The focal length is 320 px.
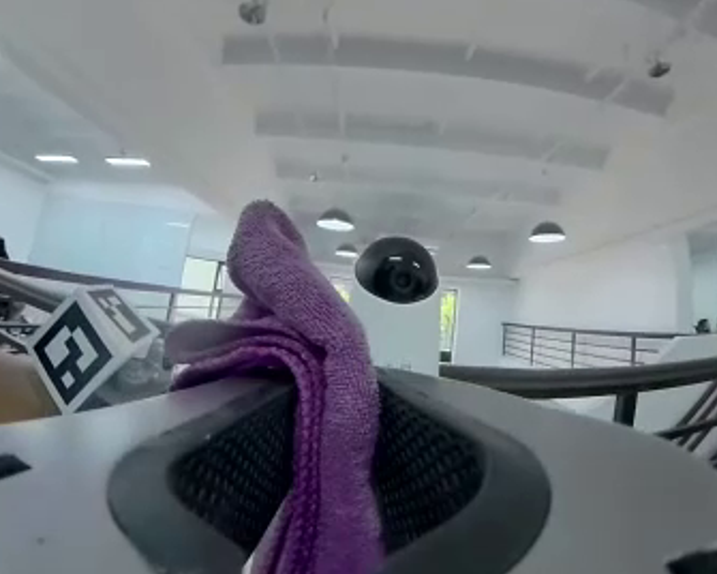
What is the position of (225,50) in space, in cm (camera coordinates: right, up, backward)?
(-159.4, 277.0, -297.4)

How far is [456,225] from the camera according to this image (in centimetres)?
684.8

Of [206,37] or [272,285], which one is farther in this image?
[206,37]

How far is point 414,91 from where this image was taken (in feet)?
11.622

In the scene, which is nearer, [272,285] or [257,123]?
[272,285]

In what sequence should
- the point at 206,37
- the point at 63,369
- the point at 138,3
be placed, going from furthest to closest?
the point at 206,37
the point at 138,3
the point at 63,369

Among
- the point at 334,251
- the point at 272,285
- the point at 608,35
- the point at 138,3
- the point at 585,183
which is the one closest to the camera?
the point at 272,285

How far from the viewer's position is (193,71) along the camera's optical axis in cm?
290.5

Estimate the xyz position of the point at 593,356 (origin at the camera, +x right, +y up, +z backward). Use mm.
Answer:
(4052, -1359, -5064)

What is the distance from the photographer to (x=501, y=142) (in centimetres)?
439.0

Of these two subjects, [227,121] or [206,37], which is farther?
[227,121]

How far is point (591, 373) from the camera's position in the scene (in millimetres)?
853

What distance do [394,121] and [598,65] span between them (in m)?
2.767

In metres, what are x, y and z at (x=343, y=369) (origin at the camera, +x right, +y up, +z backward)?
(-0.004, -0.026, -0.101)

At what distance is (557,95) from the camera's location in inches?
126.25

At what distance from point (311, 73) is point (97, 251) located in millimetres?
4985

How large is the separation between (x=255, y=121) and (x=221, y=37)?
1.731 meters

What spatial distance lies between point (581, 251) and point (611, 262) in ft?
2.486

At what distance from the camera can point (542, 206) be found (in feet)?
18.924

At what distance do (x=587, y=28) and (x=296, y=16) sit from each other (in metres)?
3.002

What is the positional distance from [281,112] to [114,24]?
275.4 cm

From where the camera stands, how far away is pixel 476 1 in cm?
213.3

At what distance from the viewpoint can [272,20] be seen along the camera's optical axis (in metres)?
2.523
